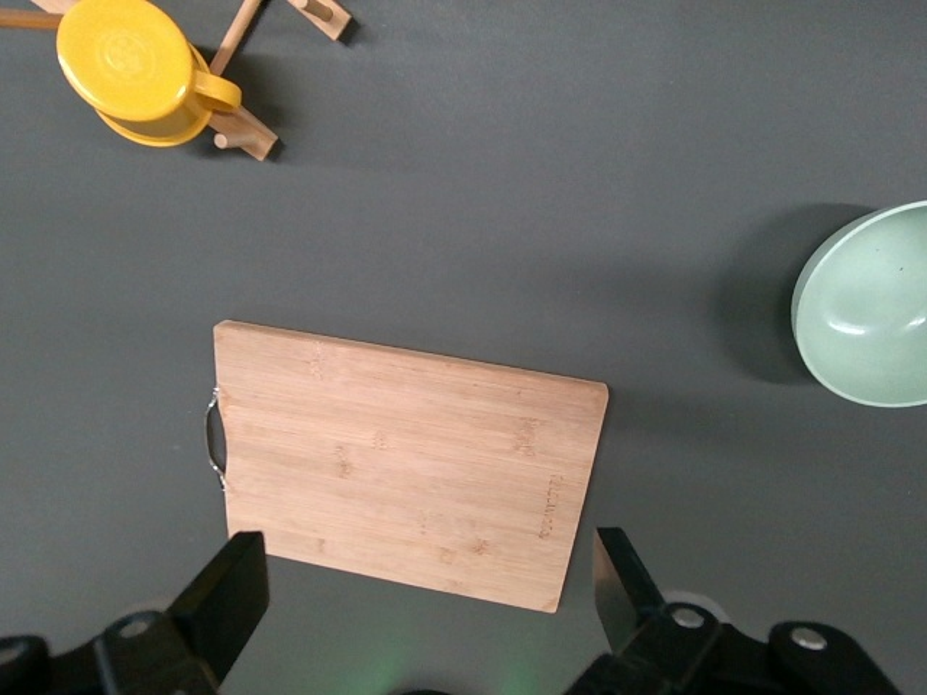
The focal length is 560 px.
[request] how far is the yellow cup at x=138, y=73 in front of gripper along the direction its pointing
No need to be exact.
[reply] It's 17 centimetres.
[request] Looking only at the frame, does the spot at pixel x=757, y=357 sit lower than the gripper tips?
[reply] No.
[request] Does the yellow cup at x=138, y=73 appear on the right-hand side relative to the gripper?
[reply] No
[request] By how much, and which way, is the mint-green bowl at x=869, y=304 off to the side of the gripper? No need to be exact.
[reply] It comes to 29 centimetres to the right.
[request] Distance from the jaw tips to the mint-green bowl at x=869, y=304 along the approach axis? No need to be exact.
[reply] 23 centimetres along the approach axis.
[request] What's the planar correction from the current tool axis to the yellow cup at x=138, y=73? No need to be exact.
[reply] Go 18 centimetres to the left and 21 centimetres up.
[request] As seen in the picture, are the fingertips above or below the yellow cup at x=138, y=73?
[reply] In the picture, the fingertips are below the yellow cup at x=138, y=73.
